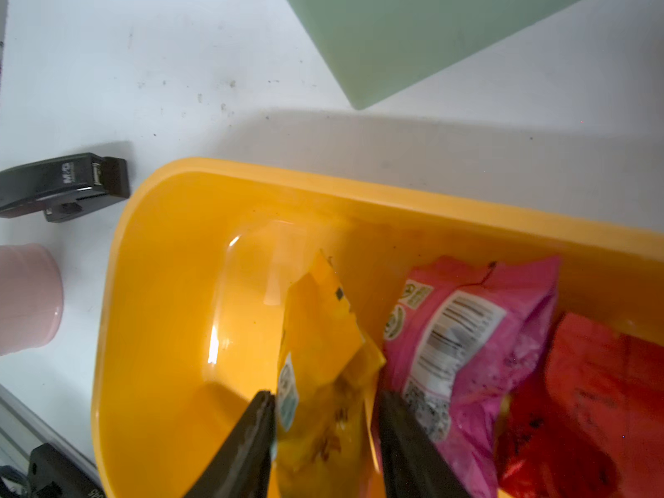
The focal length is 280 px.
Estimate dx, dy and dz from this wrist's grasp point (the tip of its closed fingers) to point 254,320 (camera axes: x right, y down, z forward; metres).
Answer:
(-0.044, -0.009, 0.075)

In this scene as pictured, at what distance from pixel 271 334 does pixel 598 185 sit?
0.560 ft

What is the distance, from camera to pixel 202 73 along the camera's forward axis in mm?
180

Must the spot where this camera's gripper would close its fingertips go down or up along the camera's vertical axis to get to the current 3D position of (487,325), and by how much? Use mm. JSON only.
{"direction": "up", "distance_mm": 29}

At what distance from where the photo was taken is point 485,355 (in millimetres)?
88

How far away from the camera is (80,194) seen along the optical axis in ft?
0.611

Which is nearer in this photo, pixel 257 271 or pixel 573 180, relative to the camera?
pixel 573 180

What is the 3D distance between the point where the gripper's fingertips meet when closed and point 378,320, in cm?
6.1

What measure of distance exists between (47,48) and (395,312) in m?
0.354

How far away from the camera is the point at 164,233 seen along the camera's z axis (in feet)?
0.469

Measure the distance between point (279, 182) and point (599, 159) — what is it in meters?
0.133

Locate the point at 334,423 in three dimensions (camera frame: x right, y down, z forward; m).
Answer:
(0.000, 0.045, 0.078)

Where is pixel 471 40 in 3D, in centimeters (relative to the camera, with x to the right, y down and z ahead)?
(5.9, -8.3, 12.2)

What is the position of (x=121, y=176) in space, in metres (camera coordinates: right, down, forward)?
(-0.156, -0.050, 0.198)

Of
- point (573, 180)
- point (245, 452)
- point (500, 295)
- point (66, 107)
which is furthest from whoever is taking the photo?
point (66, 107)

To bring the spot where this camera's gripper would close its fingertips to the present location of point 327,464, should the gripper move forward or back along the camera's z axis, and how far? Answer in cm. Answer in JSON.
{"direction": "back", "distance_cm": 1.8}

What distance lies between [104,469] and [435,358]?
6.17 inches

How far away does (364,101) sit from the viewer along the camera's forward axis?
0.463ft

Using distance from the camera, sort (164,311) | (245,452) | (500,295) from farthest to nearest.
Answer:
(164,311) > (500,295) > (245,452)

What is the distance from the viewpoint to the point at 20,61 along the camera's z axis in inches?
9.66

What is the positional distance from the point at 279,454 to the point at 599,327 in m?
0.105

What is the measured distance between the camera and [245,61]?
170 millimetres

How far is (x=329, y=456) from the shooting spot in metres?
0.077

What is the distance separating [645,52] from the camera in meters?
0.117

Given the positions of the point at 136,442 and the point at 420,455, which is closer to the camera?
the point at 420,455

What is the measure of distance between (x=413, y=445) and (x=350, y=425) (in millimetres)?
18

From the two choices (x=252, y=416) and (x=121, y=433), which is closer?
(x=252, y=416)
